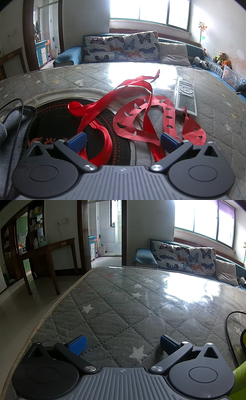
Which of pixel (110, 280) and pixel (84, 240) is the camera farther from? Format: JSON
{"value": "pixel (84, 240)"}
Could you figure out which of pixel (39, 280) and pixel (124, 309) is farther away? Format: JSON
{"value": "pixel (39, 280)"}
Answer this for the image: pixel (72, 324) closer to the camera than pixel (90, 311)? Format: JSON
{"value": true}
